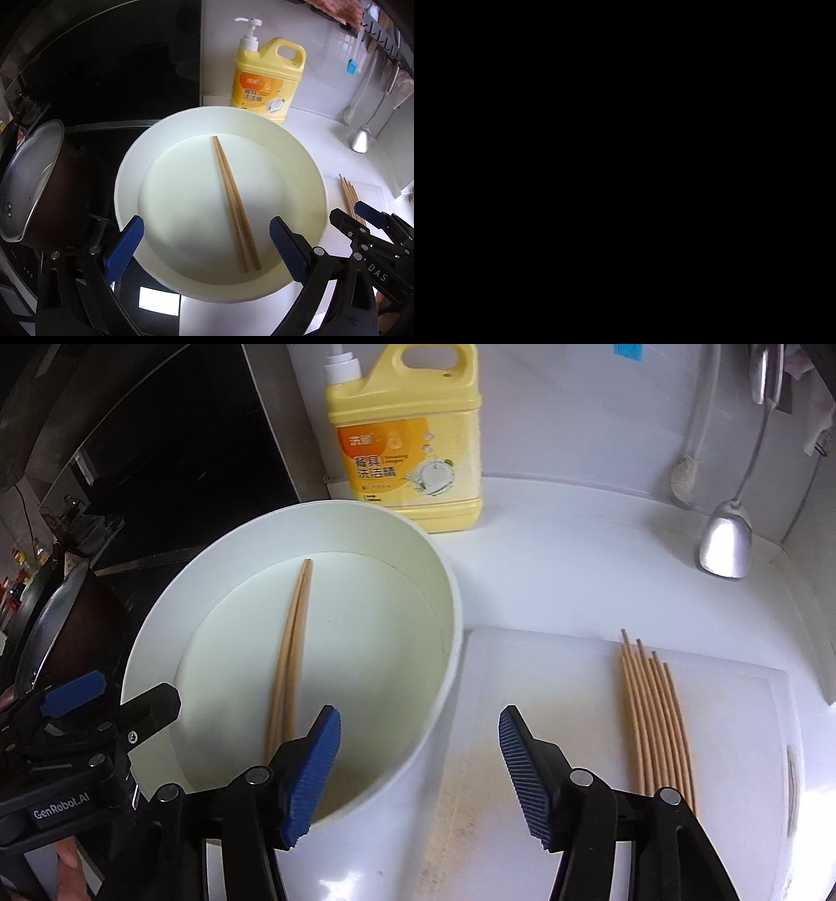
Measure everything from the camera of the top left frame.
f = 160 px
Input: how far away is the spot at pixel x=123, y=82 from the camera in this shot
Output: about 26.1 cm
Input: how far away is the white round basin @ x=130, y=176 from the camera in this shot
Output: about 20.3 cm
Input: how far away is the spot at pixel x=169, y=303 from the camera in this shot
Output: about 16.0 cm
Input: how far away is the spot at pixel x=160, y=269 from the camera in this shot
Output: about 14.4 cm
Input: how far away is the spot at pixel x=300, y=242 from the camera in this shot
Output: about 7.3 cm
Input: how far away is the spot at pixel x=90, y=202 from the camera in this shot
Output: about 17.6 cm
